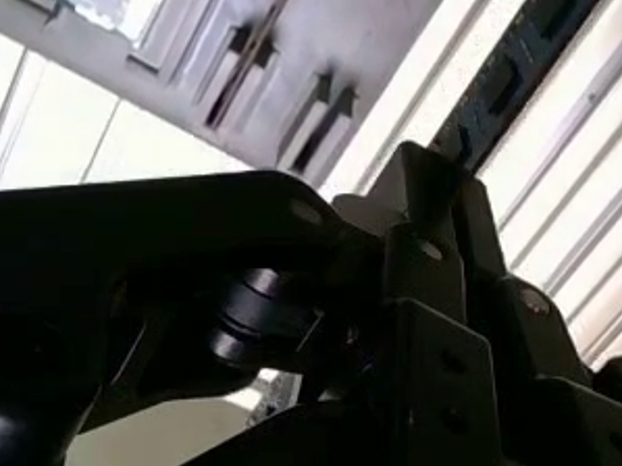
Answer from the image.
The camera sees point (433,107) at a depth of 0.32 m.
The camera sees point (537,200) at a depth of 0.34 m.
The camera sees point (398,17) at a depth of 0.30 m.
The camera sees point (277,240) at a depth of 0.10 m.
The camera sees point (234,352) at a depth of 0.10 m.
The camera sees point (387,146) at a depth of 0.33 m.
